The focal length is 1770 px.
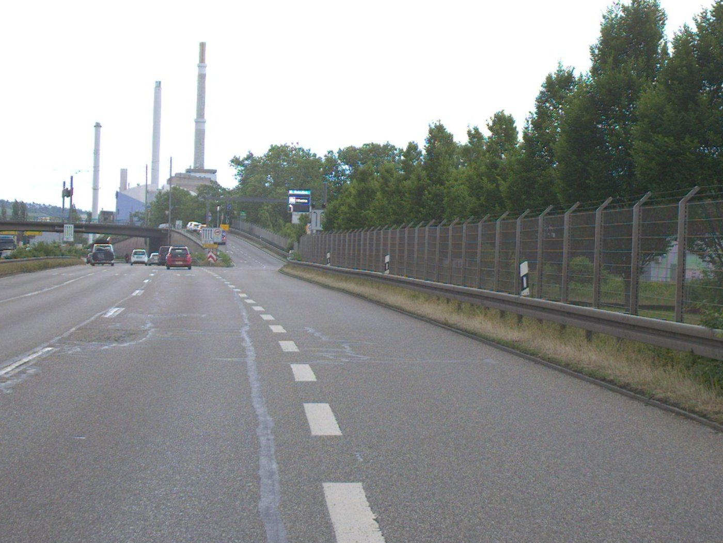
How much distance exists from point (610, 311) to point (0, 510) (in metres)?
16.2

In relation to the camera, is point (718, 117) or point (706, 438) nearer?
point (706, 438)

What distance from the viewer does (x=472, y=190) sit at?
61977 mm

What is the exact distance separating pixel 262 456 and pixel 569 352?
11.6 meters

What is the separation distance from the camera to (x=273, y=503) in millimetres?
10623

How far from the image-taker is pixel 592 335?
26.1 meters

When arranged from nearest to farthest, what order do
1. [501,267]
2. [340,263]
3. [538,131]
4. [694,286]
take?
1. [694,286]
2. [501,267]
3. [538,131]
4. [340,263]

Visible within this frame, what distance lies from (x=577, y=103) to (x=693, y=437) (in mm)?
32178

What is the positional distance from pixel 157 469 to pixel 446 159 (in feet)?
193

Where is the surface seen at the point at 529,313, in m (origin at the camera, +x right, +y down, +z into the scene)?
(2.83, 0.70, 29.93)

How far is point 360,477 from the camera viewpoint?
39.2 ft

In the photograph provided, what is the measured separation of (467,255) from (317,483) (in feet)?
110

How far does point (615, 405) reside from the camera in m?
17.7

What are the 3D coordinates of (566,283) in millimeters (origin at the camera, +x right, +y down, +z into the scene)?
(3634, 201, 31412)

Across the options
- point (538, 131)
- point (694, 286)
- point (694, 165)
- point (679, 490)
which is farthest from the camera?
point (538, 131)

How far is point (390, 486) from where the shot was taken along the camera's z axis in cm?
1131

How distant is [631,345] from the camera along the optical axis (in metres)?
23.1

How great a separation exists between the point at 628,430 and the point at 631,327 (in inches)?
271

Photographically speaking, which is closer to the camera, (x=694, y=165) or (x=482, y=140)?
(x=694, y=165)

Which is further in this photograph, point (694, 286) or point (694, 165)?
point (694, 165)

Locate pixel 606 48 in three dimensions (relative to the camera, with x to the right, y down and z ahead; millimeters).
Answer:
(5346, -4842, 38680)

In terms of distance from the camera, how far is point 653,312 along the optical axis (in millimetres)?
24801

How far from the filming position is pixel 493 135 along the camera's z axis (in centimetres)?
6244
